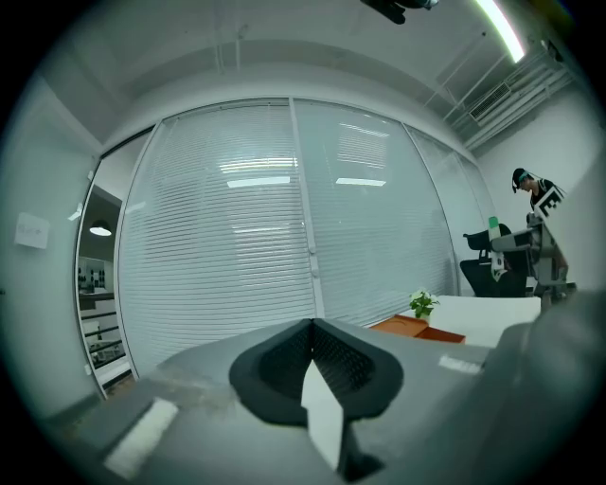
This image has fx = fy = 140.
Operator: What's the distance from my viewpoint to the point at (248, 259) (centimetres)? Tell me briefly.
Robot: It's roughly 55.8 centimeters from the lens.
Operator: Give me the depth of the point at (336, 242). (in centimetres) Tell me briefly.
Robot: 63.7 centimeters or so.
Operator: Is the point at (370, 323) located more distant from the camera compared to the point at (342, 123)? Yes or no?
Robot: No.
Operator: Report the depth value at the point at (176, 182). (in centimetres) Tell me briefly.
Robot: Estimated at 56.3 centimeters.
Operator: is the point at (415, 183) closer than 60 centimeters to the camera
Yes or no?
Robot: No.
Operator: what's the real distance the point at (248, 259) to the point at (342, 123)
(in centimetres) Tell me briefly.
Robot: About 105.8 centimeters, straight-line.
